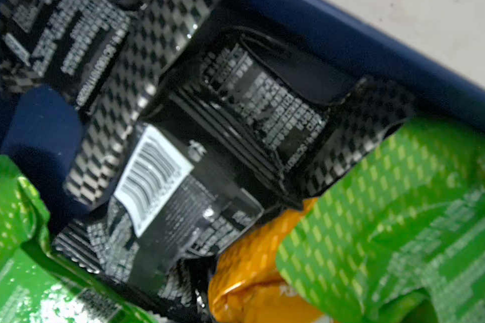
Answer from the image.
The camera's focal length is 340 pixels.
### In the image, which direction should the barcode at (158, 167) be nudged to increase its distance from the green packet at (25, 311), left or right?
right

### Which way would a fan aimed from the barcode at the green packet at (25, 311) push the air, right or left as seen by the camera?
left

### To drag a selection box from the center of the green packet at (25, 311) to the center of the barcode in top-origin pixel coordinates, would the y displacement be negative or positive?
negative

